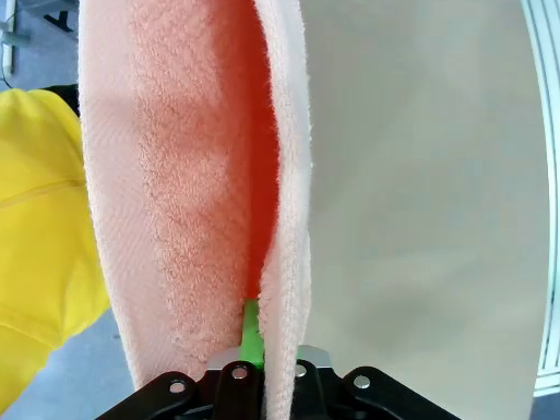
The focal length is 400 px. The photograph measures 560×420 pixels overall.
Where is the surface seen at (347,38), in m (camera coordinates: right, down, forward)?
(0.082, -0.207, 0.444)

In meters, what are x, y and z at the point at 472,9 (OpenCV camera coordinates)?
(0.240, -0.251, 0.410)

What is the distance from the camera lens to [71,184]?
1.569 feet

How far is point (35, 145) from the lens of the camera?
1.415 feet

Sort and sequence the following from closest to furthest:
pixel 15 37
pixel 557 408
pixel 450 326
pixel 450 326 < pixel 557 408 < pixel 15 37

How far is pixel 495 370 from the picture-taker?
1.501ft

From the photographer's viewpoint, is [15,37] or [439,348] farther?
[15,37]

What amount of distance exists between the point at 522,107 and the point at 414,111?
0.14 m

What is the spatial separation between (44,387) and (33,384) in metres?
0.09

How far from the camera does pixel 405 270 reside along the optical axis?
1.527 feet

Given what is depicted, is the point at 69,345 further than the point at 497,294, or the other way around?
the point at 69,345

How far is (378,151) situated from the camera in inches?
17.90

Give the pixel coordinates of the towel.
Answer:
[187,166]

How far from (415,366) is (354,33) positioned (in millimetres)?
430

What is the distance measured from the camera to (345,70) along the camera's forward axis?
45.0 centimetres

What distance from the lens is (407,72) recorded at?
437 millimetres

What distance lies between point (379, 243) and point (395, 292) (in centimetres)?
6.6

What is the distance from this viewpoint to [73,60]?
146.8cm
